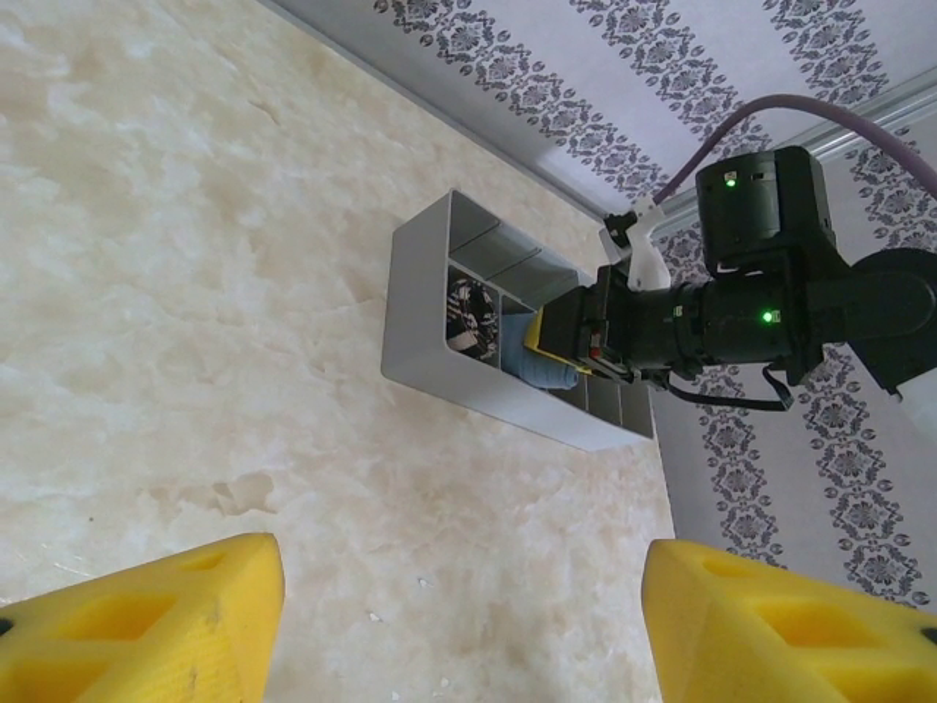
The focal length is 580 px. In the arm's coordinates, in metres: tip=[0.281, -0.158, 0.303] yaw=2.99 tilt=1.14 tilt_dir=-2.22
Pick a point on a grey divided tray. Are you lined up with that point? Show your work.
Grey divided tray: pixel (434, 233)
Spot straight below the gripper: (26, 617)
Gap right in the picture ≈ 0.187 m
Gap up in the picture ≈ 0.300 m
Picture right, in the arm's axes = (cos(yaw), sin(yaw)) = (cos(2.99), sin(2.99)) = (-0.989, 0.151)
Picture up, in the arm's axes = (-sin(yaw), cos(yaw)) = (-0.151, -0.989)
Move = gap right · picture right + gap up · picture up = 0.187 · (-0.989, 0.151) + 0.300 · (-0.151, -0.989) = (-0.230, -0.268) m
New position = tip + move = (0.281, -0.158) + (-0.230, -0.268) = (0.051, -0.426) m
Length of the move = √((-0.230)² + (-0.268)²) = 0.353 m
Lined up (within 0.02 m)? 0.353 ≥ 0.02, so no
